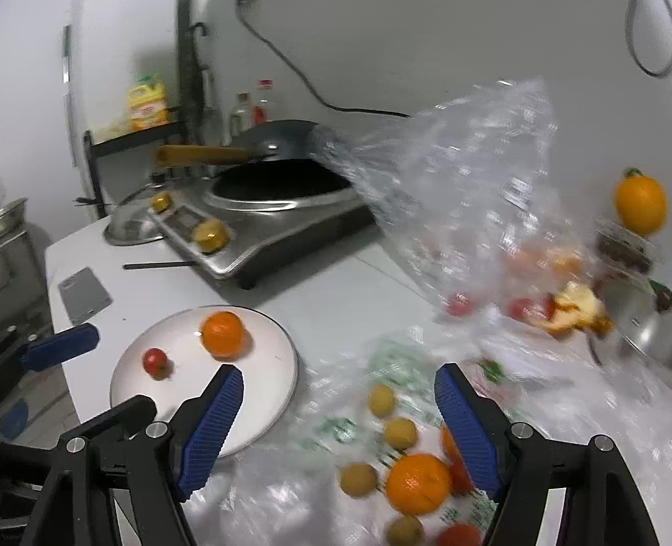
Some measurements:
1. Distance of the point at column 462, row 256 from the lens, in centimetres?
32 centimetres
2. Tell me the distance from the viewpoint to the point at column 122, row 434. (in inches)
4 inches
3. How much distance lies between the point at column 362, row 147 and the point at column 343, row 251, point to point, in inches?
7 inches
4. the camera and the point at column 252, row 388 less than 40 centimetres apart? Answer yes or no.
Yes
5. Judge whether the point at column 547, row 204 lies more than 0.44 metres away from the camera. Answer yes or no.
No
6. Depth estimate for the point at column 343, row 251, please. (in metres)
0.47 metres
